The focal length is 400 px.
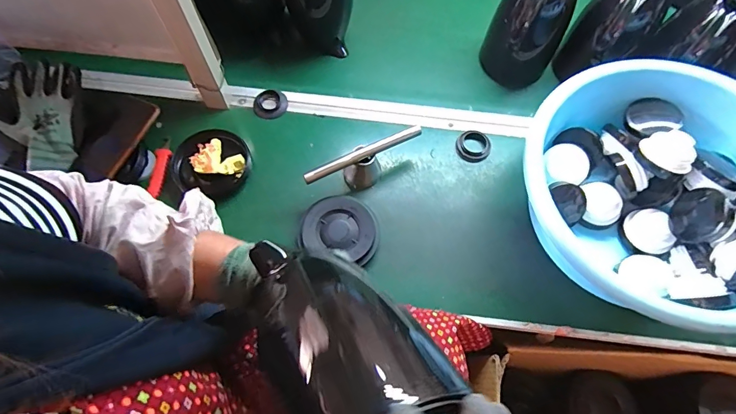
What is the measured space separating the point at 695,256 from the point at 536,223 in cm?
20.9

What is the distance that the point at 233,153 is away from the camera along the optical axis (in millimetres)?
624

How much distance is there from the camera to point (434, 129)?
27.00 inches

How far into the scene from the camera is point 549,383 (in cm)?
74.2

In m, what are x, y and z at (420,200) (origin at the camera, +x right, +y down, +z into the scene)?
(0.084, -0.010, 0.641)

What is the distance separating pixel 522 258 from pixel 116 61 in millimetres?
722

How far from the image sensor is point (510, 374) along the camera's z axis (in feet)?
2.497

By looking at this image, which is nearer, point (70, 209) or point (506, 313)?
point (70, 209)

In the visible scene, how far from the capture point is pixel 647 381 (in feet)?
2.244

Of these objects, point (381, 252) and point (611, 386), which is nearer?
point (381, 252)

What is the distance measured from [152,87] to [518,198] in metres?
0.643

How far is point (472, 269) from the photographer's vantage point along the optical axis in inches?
23.93

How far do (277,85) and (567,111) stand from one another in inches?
18.94

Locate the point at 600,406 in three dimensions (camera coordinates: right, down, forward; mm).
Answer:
(409, 350, 704)

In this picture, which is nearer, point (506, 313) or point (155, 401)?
point (155, 401)

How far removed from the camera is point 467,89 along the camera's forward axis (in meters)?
0.743

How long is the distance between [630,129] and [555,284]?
0.892 ft

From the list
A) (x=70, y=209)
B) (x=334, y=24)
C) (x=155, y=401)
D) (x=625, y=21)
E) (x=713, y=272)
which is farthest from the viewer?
(x=334, y=24)

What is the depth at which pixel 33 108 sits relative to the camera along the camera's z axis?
56.4cm

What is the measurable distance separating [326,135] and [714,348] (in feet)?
2.175

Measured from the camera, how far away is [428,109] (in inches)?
27.72

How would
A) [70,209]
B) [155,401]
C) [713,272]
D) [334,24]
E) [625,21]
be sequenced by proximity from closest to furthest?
[155,401] → [70,209] → [713,272] → [625,21] → [334,24]

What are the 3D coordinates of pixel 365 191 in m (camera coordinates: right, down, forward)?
(-0.005, -0.025, 0.645)
